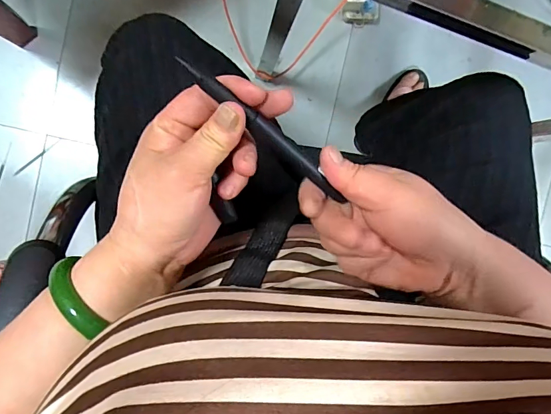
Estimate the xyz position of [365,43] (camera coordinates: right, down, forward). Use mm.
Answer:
(212, -383, 937)

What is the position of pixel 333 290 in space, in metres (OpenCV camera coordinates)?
(0.041, 0.059, 0.283)

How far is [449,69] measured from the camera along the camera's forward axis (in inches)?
38.93

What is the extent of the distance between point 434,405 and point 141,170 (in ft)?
0.589

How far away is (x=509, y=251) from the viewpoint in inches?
10.00

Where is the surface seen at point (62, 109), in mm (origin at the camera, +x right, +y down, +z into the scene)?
(-460, -211, 864)

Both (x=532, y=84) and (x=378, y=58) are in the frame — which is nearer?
(x=378, y=58)

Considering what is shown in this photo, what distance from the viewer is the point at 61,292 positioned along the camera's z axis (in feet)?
0.754

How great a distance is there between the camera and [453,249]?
24.0 cm

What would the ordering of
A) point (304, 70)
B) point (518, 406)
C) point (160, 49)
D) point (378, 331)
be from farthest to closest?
point (304, 70)
point (160, 49)
point (378, 331)
point (518, 406)

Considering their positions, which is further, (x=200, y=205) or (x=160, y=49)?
(x=160, y=49)

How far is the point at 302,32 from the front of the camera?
2.937 ft

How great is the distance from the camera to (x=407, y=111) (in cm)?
50.7

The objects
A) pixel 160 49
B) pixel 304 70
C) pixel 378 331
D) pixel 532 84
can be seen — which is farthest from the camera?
pixel 532 84

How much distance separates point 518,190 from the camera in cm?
42.6

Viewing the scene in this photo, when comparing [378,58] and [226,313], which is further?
[378,58]

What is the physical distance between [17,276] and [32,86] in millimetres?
702

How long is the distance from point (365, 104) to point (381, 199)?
759mm

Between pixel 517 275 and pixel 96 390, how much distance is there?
240mm

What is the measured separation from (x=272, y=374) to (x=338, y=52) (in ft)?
2.944

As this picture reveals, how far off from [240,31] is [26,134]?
1.667 ft

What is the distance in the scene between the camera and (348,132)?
94.5cm

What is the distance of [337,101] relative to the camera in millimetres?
936
